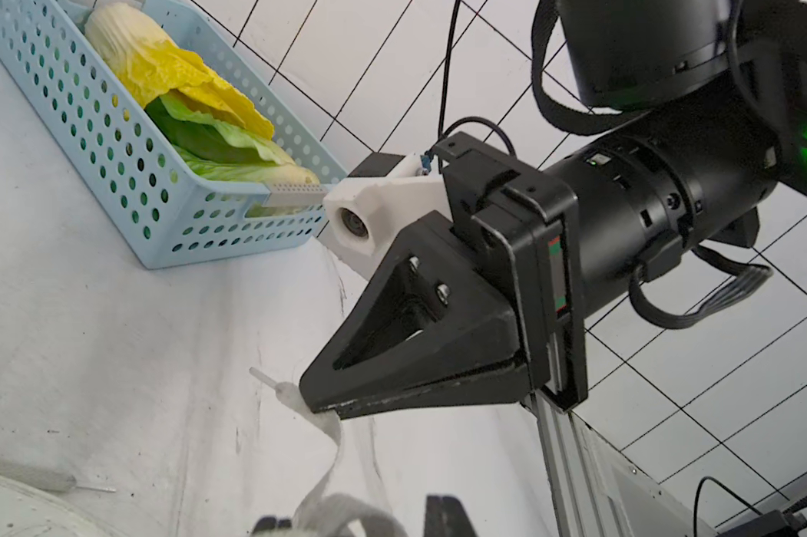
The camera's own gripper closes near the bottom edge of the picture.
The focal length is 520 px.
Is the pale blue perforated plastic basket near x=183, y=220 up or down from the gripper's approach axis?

Down.

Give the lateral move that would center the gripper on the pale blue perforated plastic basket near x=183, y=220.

Left by 9.3 cm.

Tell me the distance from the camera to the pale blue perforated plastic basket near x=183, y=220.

~33.0 cm.

